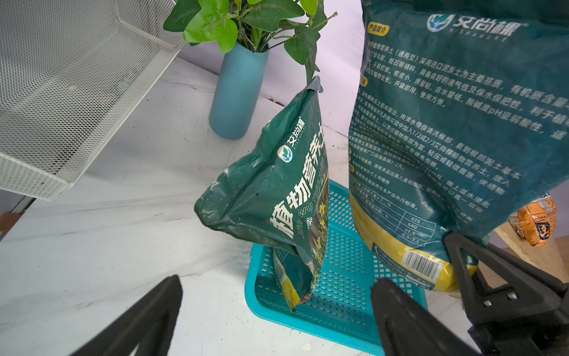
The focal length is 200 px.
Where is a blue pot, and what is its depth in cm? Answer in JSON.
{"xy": [238, 89], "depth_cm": 38.6}
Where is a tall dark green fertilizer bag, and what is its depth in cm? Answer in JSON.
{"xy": [459, 140], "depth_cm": 17.3}
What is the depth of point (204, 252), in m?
0.361
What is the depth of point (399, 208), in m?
0.238
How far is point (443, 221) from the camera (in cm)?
21.8
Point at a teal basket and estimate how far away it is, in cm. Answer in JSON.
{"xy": [335, 316], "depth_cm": 37.7}
